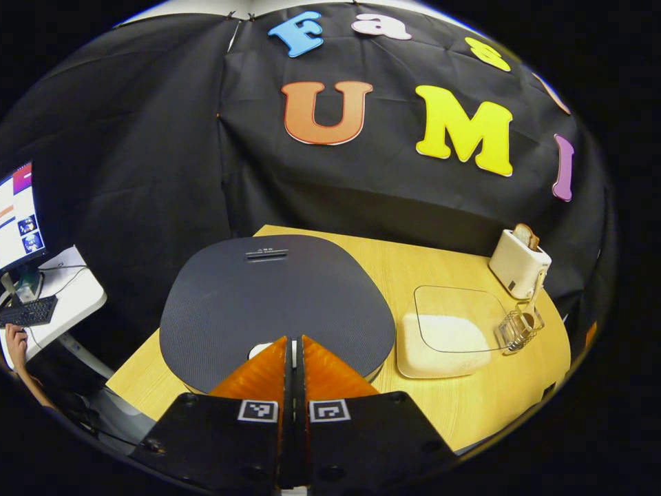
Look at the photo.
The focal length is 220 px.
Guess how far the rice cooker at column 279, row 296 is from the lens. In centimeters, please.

roughly 19.2cm

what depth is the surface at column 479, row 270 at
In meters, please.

roughly 0.627m

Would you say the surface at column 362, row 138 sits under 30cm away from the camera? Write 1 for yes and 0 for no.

0

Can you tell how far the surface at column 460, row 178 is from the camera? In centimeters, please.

roughly 56.6cm

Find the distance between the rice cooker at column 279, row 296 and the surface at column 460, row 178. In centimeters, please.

roughly 65.6cm

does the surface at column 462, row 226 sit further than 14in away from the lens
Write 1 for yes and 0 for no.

1

